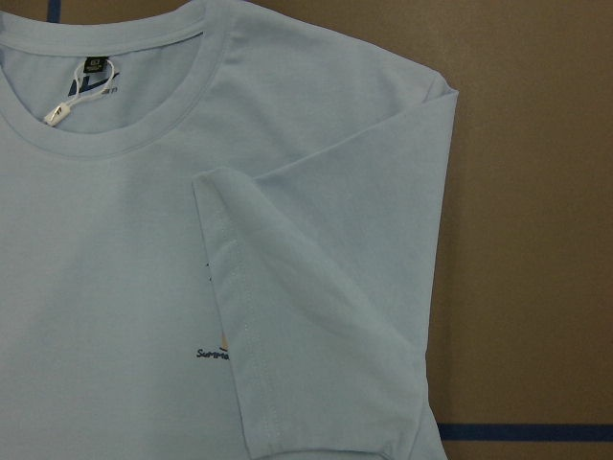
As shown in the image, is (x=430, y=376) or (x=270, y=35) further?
(x=270, y=35)

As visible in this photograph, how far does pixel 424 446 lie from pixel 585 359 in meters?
0.11

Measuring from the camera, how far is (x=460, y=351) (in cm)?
27.0

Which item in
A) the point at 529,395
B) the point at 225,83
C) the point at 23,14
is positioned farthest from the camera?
the point at 23,14

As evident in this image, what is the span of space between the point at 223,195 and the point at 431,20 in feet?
0.59

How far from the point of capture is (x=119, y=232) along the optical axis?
0.974 feet

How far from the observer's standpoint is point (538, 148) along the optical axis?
10.96 inches

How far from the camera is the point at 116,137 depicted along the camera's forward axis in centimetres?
30.5

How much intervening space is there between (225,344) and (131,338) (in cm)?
6.2

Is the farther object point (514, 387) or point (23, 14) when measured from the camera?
point (23, 14)

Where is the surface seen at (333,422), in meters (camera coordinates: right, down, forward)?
(0.016, 0.117, 0.267)

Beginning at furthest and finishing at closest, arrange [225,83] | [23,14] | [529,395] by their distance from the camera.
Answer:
[23,14], [225,83], [529,395]

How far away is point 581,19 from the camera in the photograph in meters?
0.28

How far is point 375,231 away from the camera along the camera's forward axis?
28.2 centimetres

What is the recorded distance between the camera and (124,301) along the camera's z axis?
290mm

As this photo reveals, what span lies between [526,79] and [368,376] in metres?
0.21

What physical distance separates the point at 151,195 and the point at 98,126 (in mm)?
64

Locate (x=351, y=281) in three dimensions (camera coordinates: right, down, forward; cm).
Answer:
(2.7, 3.3, 28.0)

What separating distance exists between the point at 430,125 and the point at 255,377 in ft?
0.64

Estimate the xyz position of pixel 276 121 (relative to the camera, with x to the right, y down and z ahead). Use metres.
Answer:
(-0.021, -0.072, 0.296)

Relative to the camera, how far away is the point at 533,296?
0.883 feet

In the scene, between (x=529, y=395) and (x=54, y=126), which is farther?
(x=54, y=126)

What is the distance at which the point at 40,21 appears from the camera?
0.32 metres
